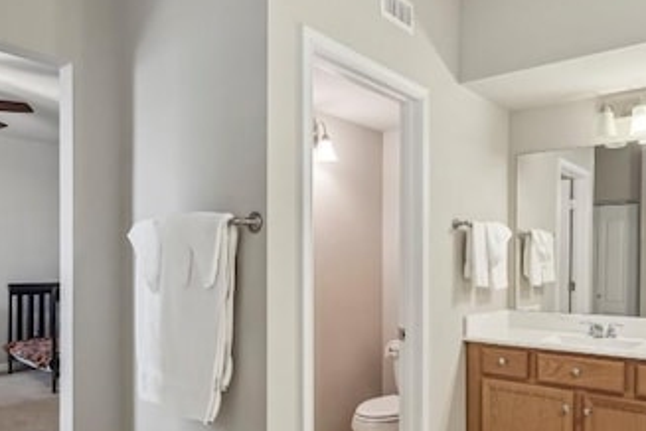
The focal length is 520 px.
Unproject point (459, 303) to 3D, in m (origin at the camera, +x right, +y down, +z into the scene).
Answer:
(0.73, 0.46, 2.64)

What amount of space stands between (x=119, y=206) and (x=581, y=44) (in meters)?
2.14

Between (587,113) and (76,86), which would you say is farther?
(587,113)

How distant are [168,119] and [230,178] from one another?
1.46ft

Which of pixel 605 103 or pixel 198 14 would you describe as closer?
pixel 198 14

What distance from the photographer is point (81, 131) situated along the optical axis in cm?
233

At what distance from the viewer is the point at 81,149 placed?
91.4 inches

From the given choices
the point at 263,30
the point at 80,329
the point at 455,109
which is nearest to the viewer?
the point at 263,30

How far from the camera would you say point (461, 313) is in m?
2.66

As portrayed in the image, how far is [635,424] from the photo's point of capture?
2.03 meters

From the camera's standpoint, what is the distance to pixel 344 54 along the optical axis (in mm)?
2064

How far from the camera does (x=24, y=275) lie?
21.4ft

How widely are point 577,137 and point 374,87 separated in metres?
1.31

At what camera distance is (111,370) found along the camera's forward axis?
2326 mm

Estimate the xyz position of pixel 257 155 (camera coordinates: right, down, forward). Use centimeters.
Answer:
(-20, -19, 181)

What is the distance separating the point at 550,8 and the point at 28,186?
6033mm

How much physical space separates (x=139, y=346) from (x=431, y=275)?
4.23ft

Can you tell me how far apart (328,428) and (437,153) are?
2.02 metres

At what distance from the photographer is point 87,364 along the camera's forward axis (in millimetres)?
2264

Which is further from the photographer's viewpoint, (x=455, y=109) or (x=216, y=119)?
(x=455, y=109)

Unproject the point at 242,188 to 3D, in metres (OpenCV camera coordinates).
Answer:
(-0.26, -0.08, 1.86)

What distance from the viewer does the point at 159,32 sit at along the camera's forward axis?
2260 millimetres

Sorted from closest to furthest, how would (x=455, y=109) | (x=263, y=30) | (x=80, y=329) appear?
1. (x=263, y=30)
2. (x=80, y=329)
3. (x=455, y=109)
